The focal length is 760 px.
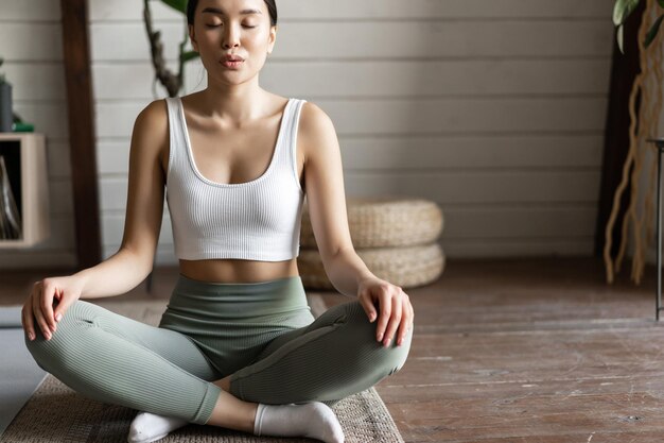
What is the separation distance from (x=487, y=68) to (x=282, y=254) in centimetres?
171

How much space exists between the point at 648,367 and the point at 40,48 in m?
2.21

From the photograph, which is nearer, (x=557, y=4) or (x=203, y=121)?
(x=203, y=121)

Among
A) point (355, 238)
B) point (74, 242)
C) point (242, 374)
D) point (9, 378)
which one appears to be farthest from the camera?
point (74, 242)

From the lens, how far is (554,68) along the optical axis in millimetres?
2855

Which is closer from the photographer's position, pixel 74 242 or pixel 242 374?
pixel 242 374

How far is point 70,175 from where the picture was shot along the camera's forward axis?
9.20ft

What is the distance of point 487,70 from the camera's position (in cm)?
283

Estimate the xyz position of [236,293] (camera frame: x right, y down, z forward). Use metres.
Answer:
(-0.17, 0.13, 1.37)

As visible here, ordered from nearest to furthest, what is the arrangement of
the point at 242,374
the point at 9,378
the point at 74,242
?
the point at 242,374
the point at 9,378
the point at 74,242

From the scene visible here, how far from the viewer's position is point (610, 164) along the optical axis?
9.45 ft

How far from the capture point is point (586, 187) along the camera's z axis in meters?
2.96

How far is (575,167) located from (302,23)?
1178 mm

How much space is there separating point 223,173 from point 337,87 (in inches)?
58.7

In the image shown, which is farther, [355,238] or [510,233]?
[510,233]

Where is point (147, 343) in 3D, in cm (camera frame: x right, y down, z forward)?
(-31, 21, 130)

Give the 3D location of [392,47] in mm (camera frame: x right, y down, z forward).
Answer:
(224, -638, 2785)

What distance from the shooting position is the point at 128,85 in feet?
8.91

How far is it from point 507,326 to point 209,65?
1.12 m

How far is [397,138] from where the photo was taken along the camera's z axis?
286 cm

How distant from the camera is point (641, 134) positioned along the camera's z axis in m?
2.48

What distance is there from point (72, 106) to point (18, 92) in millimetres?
219

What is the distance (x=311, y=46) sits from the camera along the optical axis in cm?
277
